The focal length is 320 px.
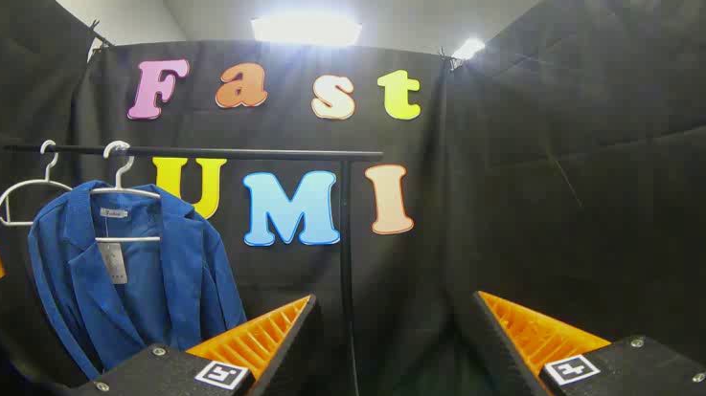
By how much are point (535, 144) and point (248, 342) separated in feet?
3.010

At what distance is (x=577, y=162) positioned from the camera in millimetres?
629

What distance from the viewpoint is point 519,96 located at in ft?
2.753

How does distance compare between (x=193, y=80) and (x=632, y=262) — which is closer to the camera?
(x=632, y=262)

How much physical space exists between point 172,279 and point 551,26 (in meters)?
1.183

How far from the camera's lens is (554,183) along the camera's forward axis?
0.713 m

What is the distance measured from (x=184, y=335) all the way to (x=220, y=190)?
0.739 metres

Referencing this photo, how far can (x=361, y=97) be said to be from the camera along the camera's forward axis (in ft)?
4.088

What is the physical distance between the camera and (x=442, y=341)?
1.161 m

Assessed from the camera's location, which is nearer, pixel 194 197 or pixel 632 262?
pixel 632 262

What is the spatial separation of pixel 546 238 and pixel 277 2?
290.3cm

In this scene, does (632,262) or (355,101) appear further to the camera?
(355,101)

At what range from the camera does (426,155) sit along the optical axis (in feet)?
4.079

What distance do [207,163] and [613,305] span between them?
4.563ft

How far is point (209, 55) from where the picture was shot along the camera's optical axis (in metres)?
1.122

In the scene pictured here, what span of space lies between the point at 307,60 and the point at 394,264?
104.5cm

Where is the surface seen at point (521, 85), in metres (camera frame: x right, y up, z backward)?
(0.538, 0.402, -0.822)

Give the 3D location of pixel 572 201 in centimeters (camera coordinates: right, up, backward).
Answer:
(55.6, -2.8, -64.9)

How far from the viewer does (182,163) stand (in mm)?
1087

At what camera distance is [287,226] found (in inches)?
44.66

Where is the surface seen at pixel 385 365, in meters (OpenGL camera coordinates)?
(0.116, -0.884, -1.222)
